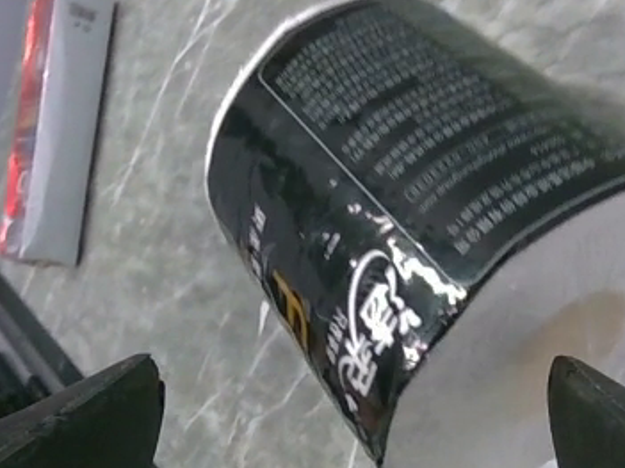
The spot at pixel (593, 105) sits 9 inches from the camera.
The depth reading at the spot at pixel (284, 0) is 14 inches.
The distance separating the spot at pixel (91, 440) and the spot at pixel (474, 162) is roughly 3 inches.
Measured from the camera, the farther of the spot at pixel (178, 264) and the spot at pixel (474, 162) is the spot at pixel (178, 264).
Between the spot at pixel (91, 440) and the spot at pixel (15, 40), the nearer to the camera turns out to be the spot at pixel (91, 440).
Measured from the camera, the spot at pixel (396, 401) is 5 inches away.
